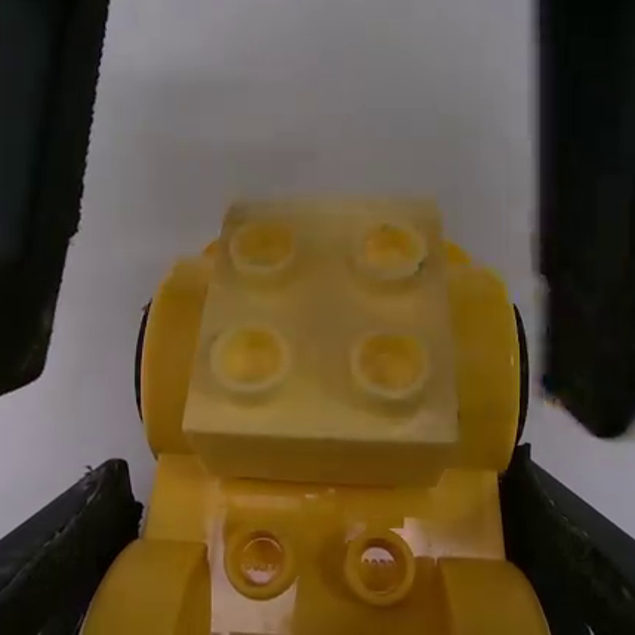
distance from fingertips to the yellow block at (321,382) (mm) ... 29
